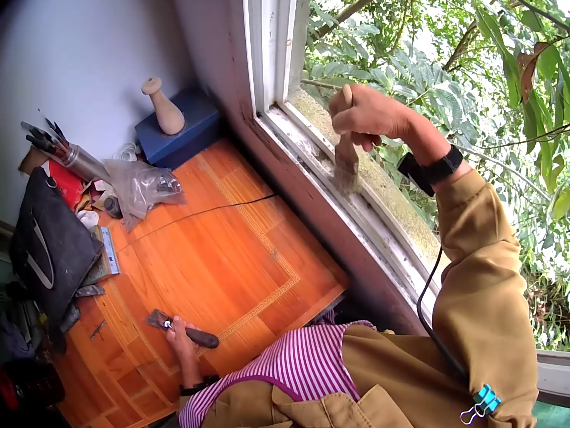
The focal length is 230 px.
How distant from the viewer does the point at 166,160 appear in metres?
0.502

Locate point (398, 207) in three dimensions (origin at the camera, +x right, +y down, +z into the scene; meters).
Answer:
(0.229, -0.015, 0.429)

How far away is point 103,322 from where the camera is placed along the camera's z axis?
45.0cm

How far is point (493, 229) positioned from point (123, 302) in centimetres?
74.7

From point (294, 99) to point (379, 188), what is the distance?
270 millimetres

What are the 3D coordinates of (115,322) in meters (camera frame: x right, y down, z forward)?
(-0.458, 0.281, 0.445)

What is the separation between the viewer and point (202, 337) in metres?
0.417

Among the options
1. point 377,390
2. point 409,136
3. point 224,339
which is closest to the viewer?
point 377,390

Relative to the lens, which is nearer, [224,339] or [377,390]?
[377,390]

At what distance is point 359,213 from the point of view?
0.374m

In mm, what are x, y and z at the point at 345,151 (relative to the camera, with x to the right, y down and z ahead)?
(88, -92, 324)

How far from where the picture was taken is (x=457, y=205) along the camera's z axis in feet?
0.713

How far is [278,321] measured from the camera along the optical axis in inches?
18.49

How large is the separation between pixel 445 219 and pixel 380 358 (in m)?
0.186

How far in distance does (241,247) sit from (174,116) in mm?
330

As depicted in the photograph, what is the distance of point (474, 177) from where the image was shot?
0.202 m

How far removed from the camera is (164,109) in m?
0.389

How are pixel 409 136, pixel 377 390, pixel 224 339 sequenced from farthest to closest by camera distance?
pixel 224 339 → pixel 409 136 → pixel 377 390

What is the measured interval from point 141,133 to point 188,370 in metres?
0.546

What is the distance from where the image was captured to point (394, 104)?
0.228 meters

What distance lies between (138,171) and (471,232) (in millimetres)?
641
